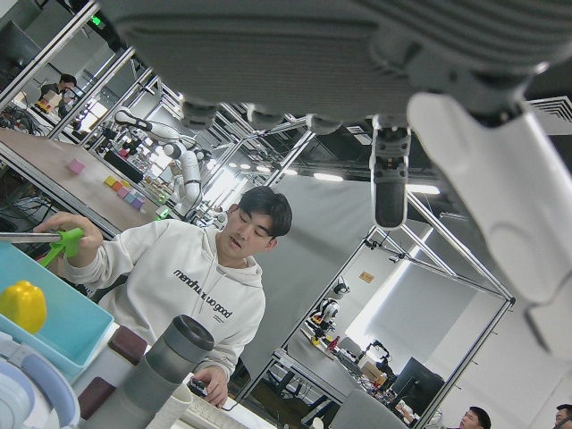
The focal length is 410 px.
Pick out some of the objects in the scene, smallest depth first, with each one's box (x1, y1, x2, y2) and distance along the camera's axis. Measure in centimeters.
- gray thermos bottle: [83, 315, 214, 429], 59.6 cm
- yellow bell pepper: [0, 281, 46, 333], 64.8 cm
- light blue plastic bin: [0, 242, 114, 383], 75.6 cm
- pink block: [67, 158, 85, 174], 258.1 cm

